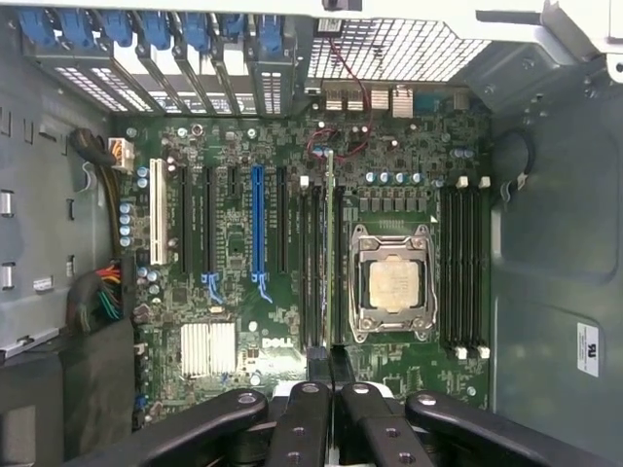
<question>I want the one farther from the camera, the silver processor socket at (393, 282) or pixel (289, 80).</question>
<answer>silver processor socket at (393, 282)</answer>
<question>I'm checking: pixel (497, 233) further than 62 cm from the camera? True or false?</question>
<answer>false</answer>
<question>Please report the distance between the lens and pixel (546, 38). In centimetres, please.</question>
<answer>20.7</answer>
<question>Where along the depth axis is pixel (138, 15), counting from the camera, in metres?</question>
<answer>0.197</answer>
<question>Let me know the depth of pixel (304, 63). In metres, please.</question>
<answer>0.269</answer>
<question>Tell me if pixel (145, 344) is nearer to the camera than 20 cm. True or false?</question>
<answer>false</answer>
